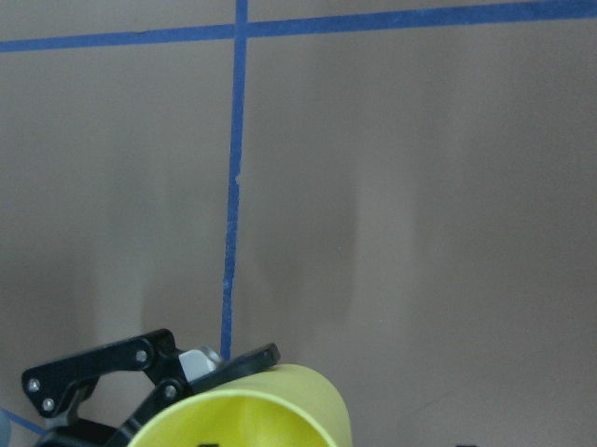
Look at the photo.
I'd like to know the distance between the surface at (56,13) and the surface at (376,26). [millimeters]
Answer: Approximately 293mm.
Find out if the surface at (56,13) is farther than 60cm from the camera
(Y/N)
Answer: N
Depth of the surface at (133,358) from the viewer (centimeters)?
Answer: 19.2cm from the camera.
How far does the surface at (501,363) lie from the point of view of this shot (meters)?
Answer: I'd say 0.256m.
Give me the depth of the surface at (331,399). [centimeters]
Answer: 17.6cm or so.
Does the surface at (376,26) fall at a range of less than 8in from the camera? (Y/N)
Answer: N
